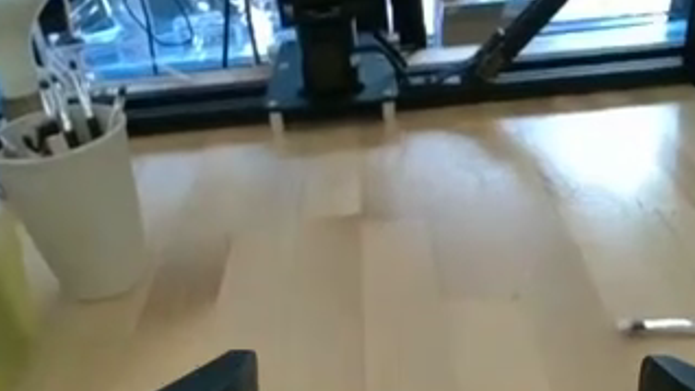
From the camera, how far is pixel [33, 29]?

23.1 in

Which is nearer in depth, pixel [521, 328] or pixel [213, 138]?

pixel [521, 328]

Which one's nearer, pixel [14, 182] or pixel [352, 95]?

pixel [14, 182]

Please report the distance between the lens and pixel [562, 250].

18.0 in

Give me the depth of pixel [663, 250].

17.6 in

